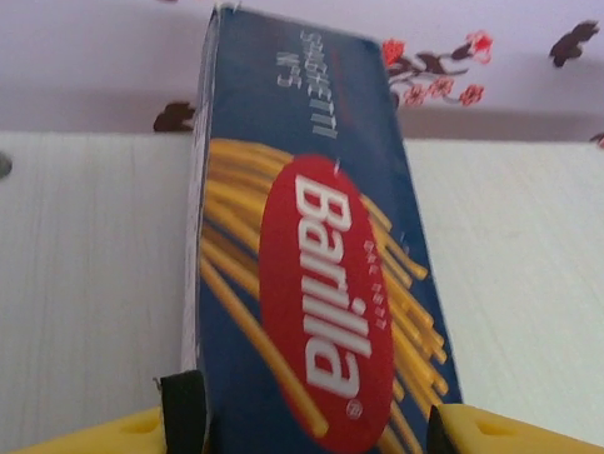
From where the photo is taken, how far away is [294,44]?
0.19 m

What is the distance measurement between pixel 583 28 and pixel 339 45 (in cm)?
30.1

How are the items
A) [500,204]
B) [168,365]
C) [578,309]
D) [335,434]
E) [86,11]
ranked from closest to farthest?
[335,434] < [168,365] < [578,309] < [500,204] < [86,11]

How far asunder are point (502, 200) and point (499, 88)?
25.2 centimetres

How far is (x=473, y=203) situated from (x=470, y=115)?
266mm

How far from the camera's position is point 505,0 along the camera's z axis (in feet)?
1.20

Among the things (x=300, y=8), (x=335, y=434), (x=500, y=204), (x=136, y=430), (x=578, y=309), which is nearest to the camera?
(x=136, y=430)

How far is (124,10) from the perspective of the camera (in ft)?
1.06

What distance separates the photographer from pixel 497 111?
0.45 m

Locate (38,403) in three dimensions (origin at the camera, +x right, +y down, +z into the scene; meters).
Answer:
(-0.067, 0.045, 0.124)

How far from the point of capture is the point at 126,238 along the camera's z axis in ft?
0.53

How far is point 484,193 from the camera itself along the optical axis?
0.22 m

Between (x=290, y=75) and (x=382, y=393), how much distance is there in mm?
116

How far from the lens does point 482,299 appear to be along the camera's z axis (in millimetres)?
180

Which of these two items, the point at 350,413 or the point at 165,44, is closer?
the point at 350,413

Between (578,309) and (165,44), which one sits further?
(165,44)

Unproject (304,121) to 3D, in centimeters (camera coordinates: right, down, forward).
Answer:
(0.1, -3.5, 16.4)

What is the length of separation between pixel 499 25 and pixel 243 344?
364mm

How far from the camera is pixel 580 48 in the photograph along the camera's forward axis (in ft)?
1.35

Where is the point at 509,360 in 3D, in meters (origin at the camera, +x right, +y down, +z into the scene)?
(0.071, 0.046, 0.165)

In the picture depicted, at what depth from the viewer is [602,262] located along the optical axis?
208mm

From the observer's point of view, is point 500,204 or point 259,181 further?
point 500,204

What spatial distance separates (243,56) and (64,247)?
90mm
